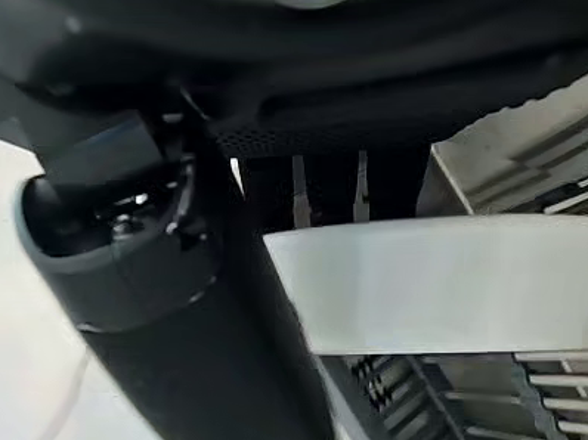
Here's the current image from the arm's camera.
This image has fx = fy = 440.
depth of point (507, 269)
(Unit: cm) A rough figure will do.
12
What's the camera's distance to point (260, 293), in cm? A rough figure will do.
6
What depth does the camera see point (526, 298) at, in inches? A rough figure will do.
5
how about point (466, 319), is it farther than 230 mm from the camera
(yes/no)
No.
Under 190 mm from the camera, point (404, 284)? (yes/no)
Yes.
